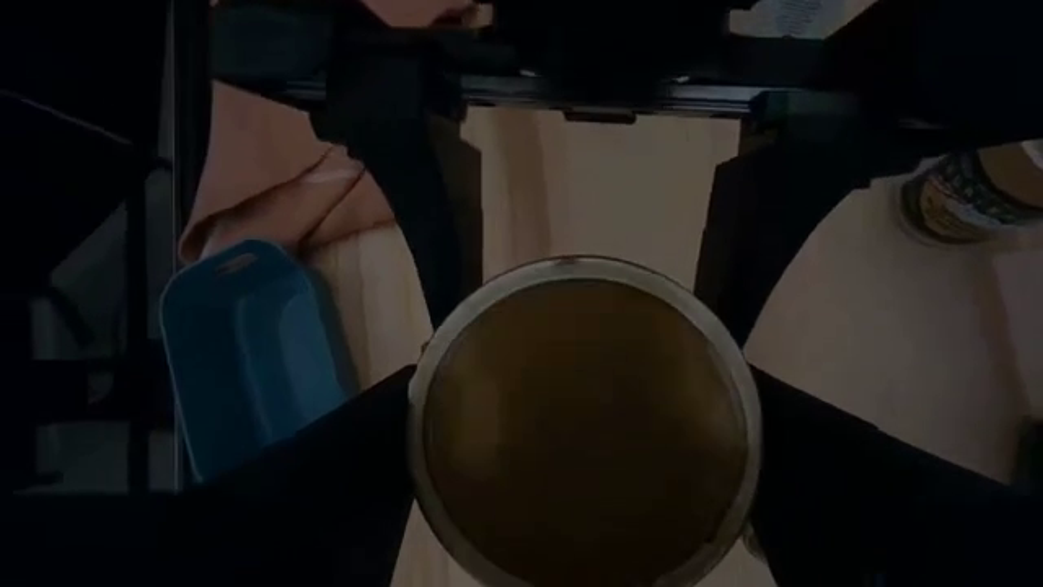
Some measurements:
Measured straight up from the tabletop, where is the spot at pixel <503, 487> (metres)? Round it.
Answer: 0.26 m
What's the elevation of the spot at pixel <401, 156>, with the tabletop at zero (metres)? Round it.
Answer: 0.24 m
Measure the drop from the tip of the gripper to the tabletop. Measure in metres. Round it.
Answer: 0.24 m
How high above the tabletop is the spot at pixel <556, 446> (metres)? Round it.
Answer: 0.25 m
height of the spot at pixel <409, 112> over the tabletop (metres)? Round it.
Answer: 0.25 m
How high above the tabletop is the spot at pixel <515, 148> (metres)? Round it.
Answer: 0.00 m
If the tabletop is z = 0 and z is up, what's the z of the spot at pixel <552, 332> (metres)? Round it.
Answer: 0.25 m
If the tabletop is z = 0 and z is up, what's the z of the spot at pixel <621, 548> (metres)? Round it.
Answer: 0.25 m
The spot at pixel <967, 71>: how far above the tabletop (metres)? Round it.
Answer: 0.24 m
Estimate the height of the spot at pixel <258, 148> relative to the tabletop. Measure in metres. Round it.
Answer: 0.02 m
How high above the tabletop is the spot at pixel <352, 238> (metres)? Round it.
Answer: 0.00 m
